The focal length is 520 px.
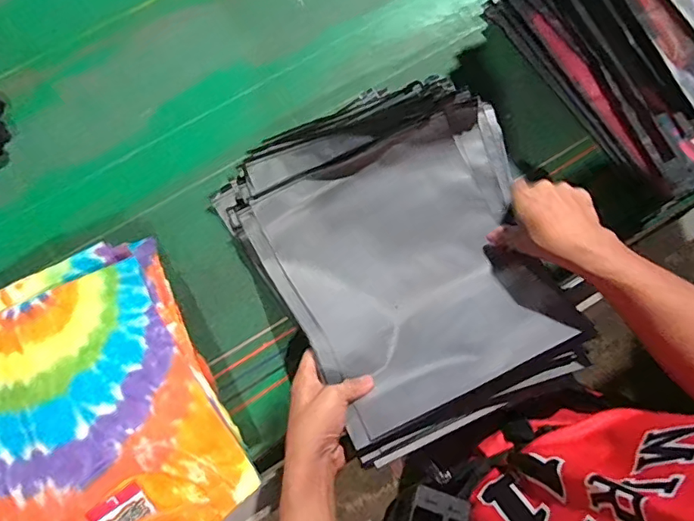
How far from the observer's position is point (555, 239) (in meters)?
0.497

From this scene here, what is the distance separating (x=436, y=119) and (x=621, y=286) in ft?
0.918

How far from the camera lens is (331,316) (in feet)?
1.914

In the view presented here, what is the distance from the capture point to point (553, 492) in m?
0.388

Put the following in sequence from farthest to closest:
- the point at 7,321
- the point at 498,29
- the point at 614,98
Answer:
the point at 498,29, the point at 614,98, the point at 7,321

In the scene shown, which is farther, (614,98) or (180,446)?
(614,98)

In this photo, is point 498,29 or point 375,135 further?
point 498,29

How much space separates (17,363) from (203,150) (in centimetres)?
32.5

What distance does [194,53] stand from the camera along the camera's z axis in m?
0.751

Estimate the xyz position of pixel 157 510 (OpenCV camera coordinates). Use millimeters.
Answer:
(-174, 232, 499)

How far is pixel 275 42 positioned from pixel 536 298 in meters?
0.494

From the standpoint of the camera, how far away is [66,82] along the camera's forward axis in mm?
750

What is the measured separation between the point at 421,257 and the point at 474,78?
28.2 cm

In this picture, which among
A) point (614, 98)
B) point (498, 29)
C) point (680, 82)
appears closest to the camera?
point (680, 82)

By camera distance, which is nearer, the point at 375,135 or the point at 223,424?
the point at 223,424

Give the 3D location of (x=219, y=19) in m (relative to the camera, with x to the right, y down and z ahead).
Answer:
(-0.176, -0.339, 0.751)

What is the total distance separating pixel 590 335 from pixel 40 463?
21.50 inches

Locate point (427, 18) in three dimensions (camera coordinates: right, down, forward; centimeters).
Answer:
(11.3, -33.3, 70.9)

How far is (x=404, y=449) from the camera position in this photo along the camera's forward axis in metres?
0.509

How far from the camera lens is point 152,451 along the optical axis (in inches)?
19.73

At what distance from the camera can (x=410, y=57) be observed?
0.709 m

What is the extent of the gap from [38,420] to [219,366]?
185 mm

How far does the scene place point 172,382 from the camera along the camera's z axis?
1.695 feet
